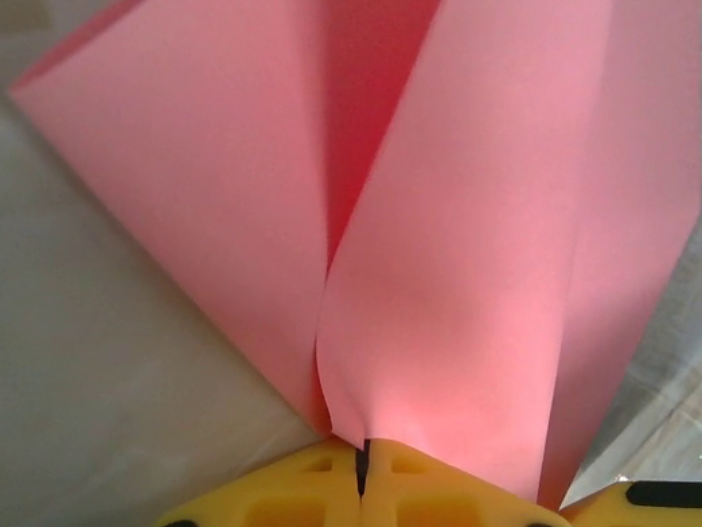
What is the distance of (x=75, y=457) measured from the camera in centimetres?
6.2

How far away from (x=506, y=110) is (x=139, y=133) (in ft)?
0.16

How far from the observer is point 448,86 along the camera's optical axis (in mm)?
68

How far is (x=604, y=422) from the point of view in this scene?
0.17 metres

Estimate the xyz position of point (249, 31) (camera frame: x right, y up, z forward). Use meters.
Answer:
(-0.010, 0.024, 0.054)

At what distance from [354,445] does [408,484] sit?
1.6 cm

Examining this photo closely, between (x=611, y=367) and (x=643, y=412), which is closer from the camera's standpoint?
(x=611, y=367)

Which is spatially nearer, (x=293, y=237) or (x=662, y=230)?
(x=293, y=237)

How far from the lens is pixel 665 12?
9.5cm

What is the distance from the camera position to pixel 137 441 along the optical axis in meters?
0.07

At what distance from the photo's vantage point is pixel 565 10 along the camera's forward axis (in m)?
0.07

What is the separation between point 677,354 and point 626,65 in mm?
138

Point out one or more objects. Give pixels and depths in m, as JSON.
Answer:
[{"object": "paper", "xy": [474, 215], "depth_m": 0.078}]

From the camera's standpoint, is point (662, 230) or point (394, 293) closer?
point (394, 293)

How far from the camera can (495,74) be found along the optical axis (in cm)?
7.0

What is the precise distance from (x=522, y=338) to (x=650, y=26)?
0.06 m

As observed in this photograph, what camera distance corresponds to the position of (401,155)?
70 millimetres

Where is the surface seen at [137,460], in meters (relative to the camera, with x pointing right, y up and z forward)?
(-0.027, -0.025, 0.067)
